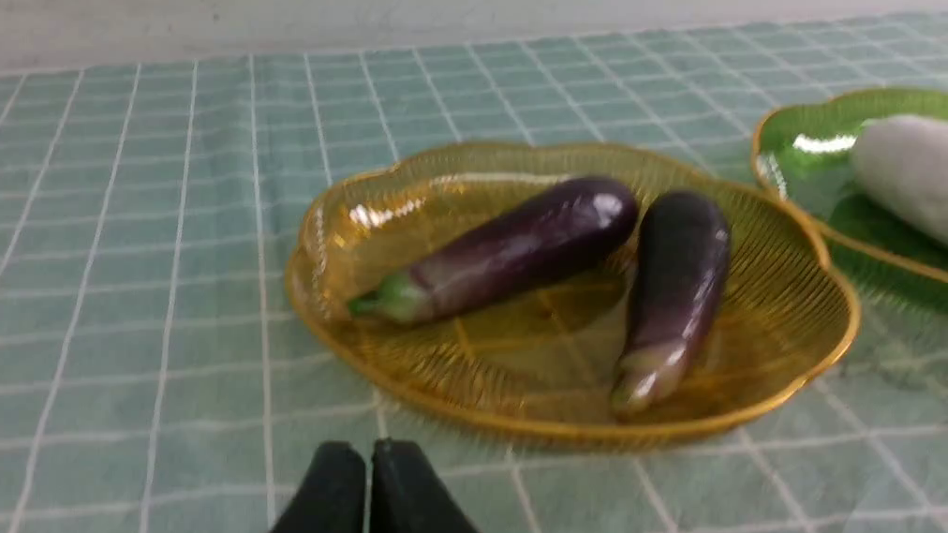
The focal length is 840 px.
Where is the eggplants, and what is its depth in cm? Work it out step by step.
Pixel: (509, 249)
Endpoints: (478, 225), (515, 294)
Apparent span = √((515 - 478)² + (294 - 225)²) = 78 px
True span ≈ 3.9 cm
Depth = focal length × true span / apparent span = 840 × 3.9 / 78 = 42.0 cm
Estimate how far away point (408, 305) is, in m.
0.393
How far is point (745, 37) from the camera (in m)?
0.736
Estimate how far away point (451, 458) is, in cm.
33.4
